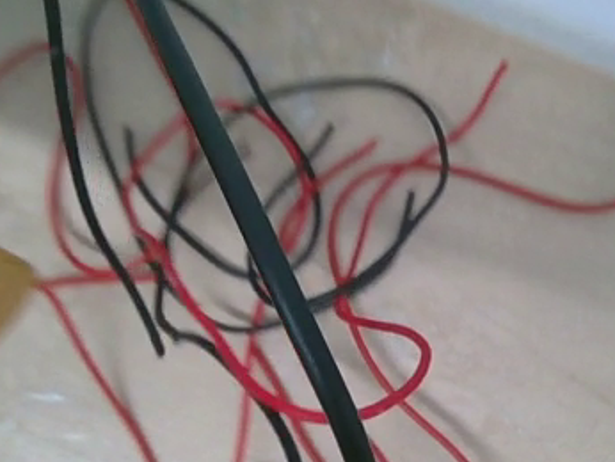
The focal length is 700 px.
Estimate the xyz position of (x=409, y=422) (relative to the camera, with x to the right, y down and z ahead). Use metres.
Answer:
(0.043, 0.081, 0.288)

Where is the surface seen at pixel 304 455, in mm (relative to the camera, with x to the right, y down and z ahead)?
(-1, 95, 290)

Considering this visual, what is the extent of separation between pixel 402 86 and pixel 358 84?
0.020 meters

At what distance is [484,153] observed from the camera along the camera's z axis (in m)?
0.306

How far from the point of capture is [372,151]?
1.021ft

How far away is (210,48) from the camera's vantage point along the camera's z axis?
32.7 cm

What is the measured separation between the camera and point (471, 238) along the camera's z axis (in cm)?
30.0

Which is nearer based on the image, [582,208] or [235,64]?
[582,208]

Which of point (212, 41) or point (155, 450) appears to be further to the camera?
point (212, 41)

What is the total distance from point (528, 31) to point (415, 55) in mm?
51

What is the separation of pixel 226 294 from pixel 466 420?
11.6 centimetres

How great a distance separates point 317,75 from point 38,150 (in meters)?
0.128

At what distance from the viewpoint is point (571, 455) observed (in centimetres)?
27.8

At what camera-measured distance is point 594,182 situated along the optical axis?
299mm

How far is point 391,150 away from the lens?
0.310m

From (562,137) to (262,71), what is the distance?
13.7 centimetres

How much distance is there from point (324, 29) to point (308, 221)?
0.289 ft

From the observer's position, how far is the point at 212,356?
0.989 feet

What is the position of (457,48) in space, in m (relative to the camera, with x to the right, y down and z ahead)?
(0.068, -0.082, 0.316)

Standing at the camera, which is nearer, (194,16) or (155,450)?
(155,450)

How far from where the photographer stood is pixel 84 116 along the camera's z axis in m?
0.327
